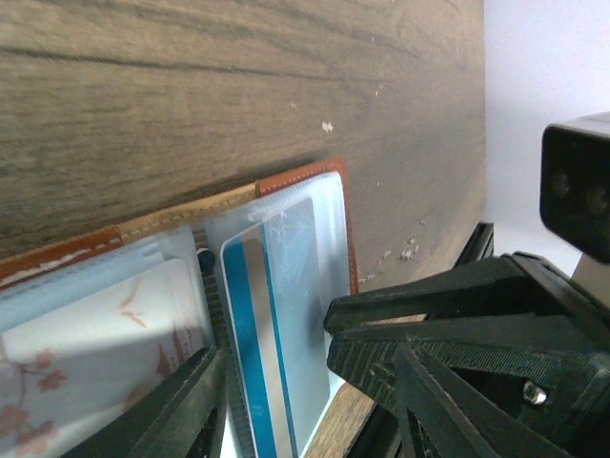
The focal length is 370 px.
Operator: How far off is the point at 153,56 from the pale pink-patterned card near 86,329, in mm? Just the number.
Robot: 64
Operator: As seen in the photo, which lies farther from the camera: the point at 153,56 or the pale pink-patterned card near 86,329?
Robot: point at 153,56
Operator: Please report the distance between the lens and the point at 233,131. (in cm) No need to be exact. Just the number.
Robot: 11
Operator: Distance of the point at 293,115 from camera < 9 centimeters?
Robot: no
